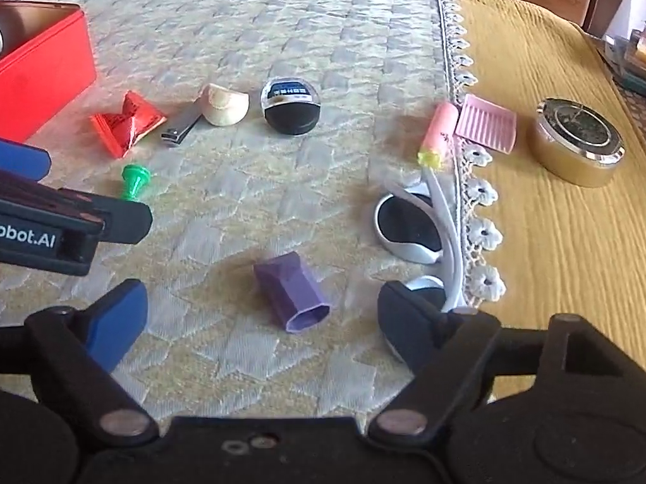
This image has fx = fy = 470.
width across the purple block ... 0.9 inches
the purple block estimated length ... 1.4 inches
